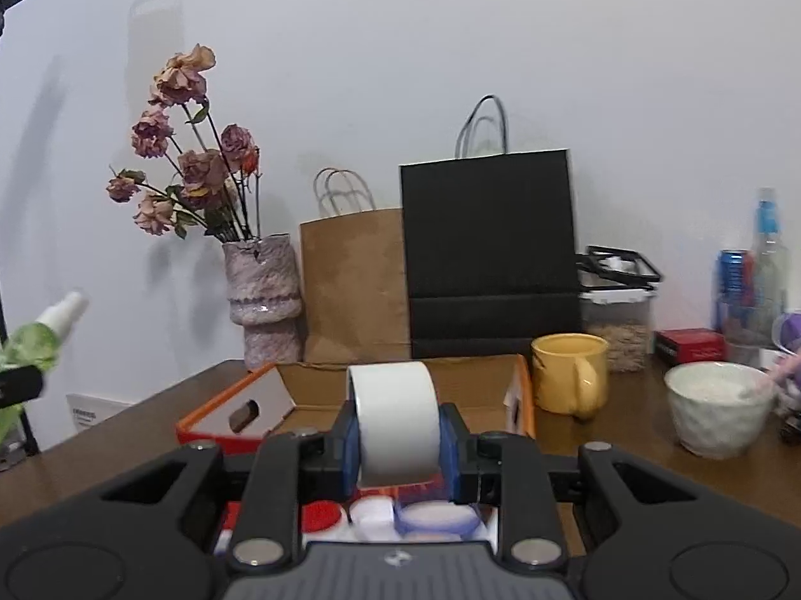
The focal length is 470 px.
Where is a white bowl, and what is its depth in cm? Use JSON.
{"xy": [718, 424], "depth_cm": 35.1}
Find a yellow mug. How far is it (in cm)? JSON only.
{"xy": [569, 364], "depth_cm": 51.9}
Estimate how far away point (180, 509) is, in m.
0.064
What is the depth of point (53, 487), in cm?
41.0
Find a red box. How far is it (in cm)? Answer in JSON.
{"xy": [679, 346], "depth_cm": 60.3}
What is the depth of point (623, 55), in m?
0.638
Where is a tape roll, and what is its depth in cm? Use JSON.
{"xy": [393, 395], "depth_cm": 13.3}
